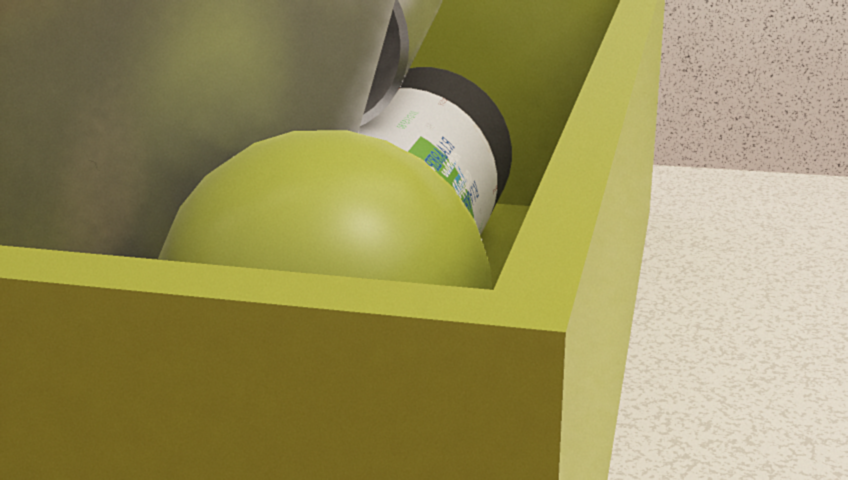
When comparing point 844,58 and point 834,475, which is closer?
point 834,475

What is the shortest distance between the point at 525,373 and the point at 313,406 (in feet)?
0.115

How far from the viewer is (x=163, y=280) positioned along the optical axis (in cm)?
19.7

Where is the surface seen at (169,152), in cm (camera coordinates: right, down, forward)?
(-5.9, -2.0, 28.1)

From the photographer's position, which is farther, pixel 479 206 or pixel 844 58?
pixel 844 58

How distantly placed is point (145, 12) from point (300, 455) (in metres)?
0.109

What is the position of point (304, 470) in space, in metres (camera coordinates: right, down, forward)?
(-0.020, 0.038, 0.198)

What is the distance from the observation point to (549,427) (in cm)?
18.5

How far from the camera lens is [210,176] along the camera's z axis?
270 mm

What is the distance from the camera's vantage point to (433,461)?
0.192 m

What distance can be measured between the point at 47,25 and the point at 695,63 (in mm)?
652

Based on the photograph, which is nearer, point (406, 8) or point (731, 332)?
point (406, 8)

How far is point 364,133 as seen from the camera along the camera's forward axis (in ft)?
1.400

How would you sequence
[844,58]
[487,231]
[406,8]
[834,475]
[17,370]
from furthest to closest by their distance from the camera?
[844,58] → [487,231] → [406,8] → [834,475] → [17,370]

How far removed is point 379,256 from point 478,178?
0.715 ft

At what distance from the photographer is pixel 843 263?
0.524 meters

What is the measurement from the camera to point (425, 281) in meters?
0.251

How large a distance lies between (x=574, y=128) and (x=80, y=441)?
0.135 m

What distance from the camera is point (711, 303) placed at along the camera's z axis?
0.484 m

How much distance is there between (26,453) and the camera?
209 millimetres

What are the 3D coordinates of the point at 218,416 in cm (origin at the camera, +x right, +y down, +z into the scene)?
(-3.4, 2.9, 19.8)

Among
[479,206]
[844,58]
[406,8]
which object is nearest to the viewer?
[406,8]

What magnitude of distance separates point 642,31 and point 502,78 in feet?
0.587
